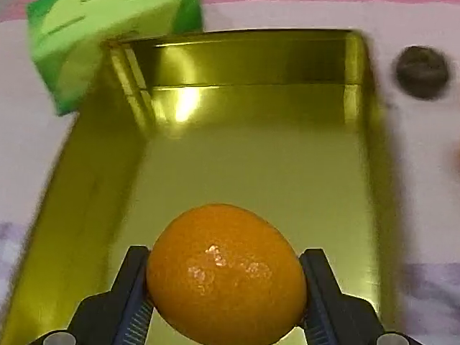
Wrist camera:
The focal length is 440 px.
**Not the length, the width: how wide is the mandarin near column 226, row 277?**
4 cm

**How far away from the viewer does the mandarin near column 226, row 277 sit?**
10 cm

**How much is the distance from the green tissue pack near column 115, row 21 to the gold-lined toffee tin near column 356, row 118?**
18 cm

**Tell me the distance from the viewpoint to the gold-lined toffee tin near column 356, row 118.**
28 cm

